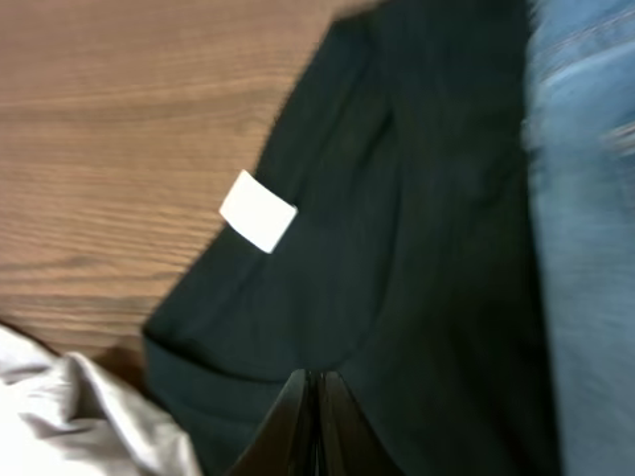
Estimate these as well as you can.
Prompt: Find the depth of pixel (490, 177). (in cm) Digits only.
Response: 17.6

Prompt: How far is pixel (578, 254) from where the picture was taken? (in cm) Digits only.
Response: 15.5

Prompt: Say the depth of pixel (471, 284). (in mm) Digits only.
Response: 180

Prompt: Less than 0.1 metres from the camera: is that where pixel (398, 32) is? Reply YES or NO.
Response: NO

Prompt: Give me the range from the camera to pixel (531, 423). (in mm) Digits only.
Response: 172

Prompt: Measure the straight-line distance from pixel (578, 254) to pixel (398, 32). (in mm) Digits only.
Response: 118

